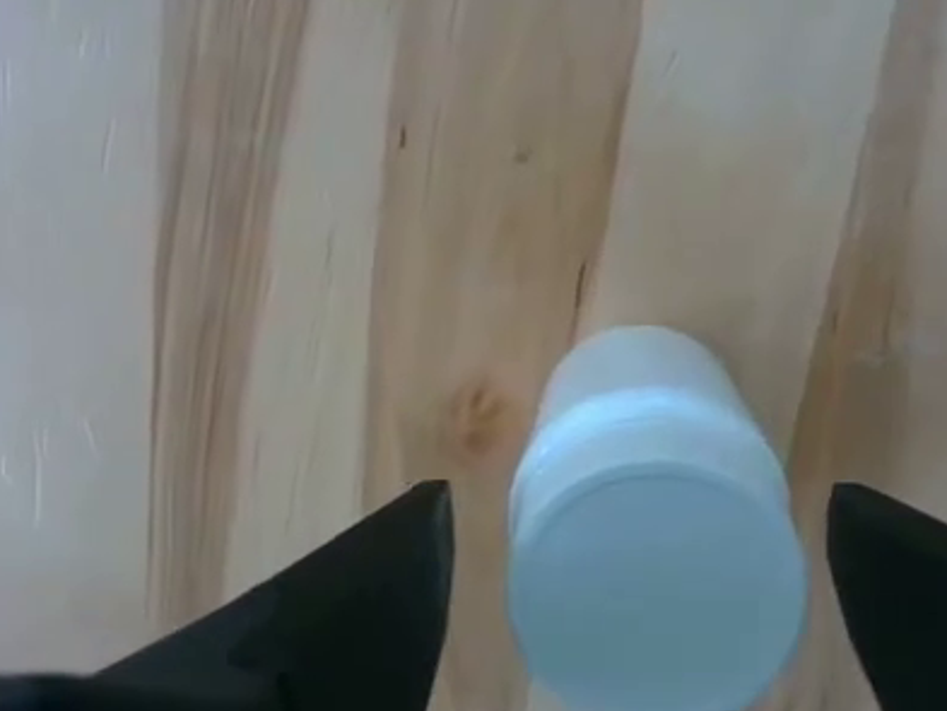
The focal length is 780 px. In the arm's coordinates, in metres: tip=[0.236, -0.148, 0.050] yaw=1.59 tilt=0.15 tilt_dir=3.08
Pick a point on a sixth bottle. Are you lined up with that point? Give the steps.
Sixth bottle: at (654, 531)
Going straight down, the gripper lands at: (644, 518)
Gap right in the picture ≈ -0.001 m
Gap up in the picture ≈ 0.008 m
Picture right, in the arm's axes = (cos(yaw), sin(yaw)) = (cos(1.59), sin(1.59)) = (-0.019, 1.000)
Picture up, in the arm's axes = (-sin(yaw), cos(yaw)) = (-1.000, -0.019)
Move = gap right × picture right + gap up × picture up = -0.001 × (-0.019, 1.000) + 0.008 × (-1.000, -0.019) = (-0.008, -0.001) m
Goal = tip + move = (0.236, -0.148) + (-0.008, -0.001) = (0.228, -0.149) m
Length of the move = √((-0.008)² + (-0.001)²) = 0.008 m
Lined up (within 0.02 m)? 0.008 < 0.02, so yes
